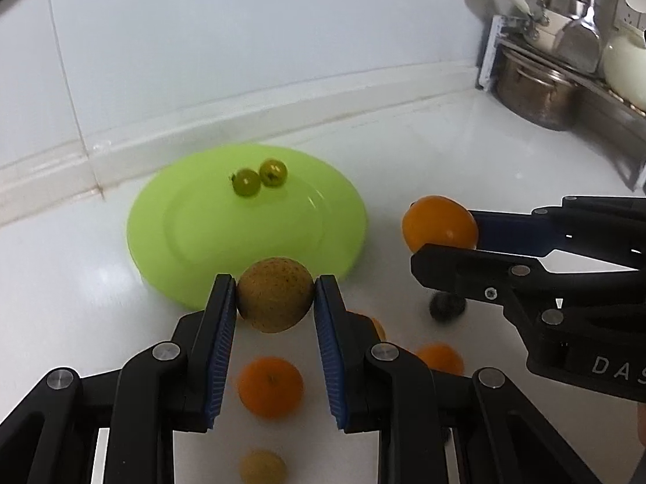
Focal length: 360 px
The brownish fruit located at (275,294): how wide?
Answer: 24 millimeters
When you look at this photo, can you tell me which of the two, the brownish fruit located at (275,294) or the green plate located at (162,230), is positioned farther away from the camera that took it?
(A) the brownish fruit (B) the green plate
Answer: B
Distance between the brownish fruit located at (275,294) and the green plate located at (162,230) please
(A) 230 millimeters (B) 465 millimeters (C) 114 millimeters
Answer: A
